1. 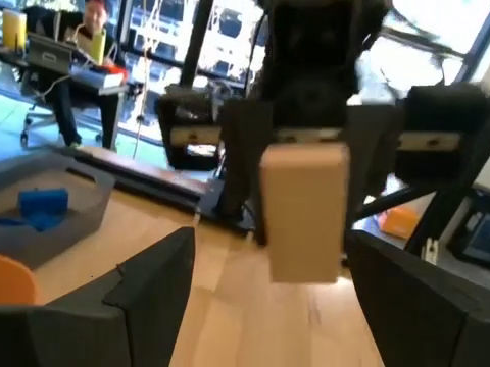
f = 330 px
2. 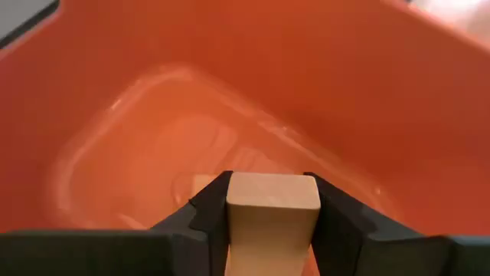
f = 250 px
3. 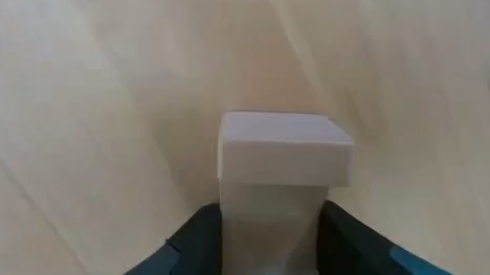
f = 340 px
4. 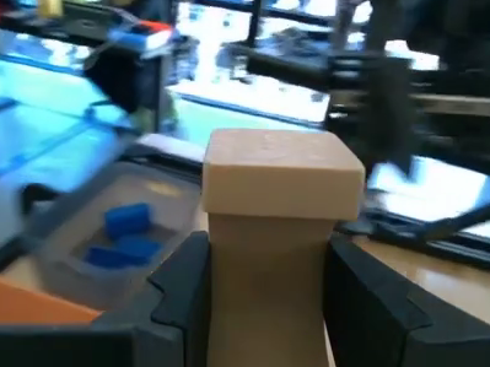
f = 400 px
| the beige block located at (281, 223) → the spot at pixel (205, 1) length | 3.456m. |
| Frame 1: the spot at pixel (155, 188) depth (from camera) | 0.668m. |
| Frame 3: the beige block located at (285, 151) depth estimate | 0.086m. |
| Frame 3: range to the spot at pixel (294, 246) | 0.096m. |
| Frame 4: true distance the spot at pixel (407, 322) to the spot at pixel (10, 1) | 2.508m. |
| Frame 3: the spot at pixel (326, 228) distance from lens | 0.090m. |
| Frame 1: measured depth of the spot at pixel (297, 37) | 0.187m. |
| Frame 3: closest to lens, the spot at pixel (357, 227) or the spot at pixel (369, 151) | The spot at pixel (357, 227). |
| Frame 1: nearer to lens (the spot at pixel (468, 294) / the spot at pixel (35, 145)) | The spot at pixel (468, 294). |
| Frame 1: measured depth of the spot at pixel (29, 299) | 0.233m. |
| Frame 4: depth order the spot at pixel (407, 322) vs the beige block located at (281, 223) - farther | The beige block located at (281, 223). |
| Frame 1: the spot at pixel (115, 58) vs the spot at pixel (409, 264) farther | The spot at pixel (115, 58). |
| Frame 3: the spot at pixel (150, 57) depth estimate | 0.113m. |
